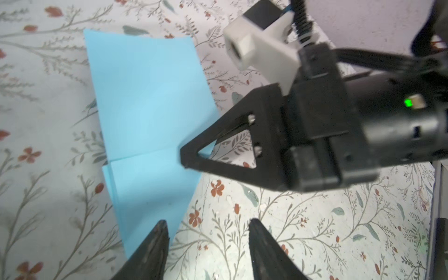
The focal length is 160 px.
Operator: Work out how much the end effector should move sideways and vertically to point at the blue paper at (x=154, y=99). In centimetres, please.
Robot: left: 4.8, then up: 5.4
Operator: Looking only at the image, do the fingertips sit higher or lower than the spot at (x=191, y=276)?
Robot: higher
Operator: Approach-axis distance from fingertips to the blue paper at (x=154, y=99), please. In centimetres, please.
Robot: 8.0
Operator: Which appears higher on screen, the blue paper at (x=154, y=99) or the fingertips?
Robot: the blue paper at (x=154, y=99)
